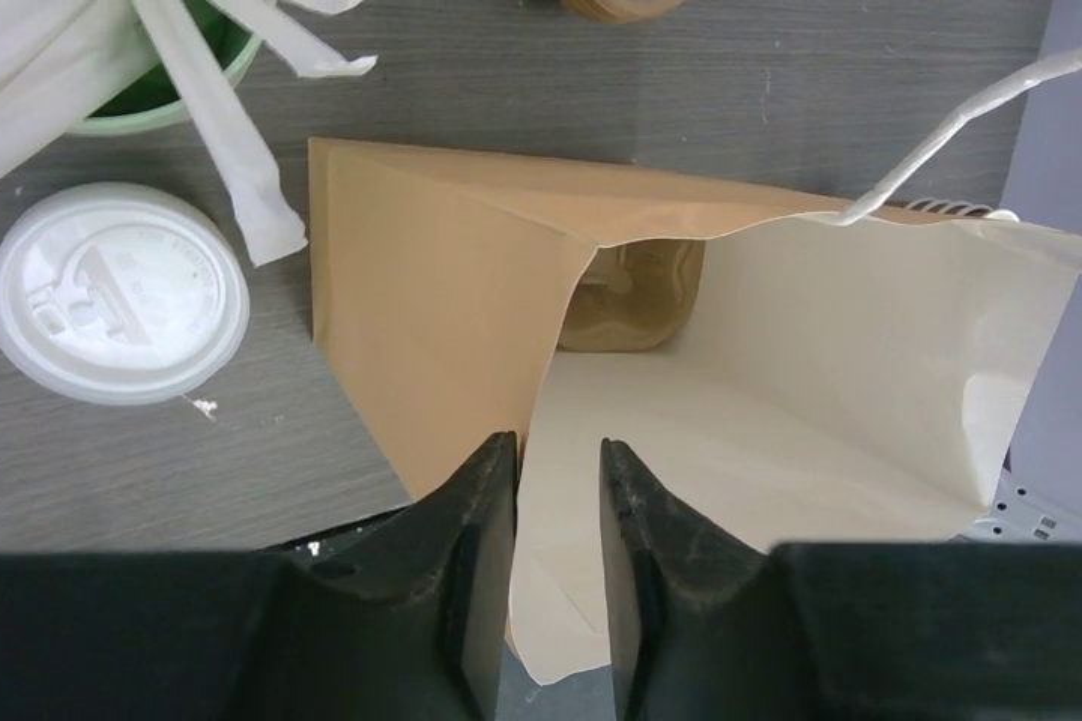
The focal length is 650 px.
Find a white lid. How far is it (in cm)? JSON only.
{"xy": [117, 289], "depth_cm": 27.6}
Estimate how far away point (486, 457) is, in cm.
12.0
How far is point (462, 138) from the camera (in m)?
0.37
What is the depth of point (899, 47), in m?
0.54
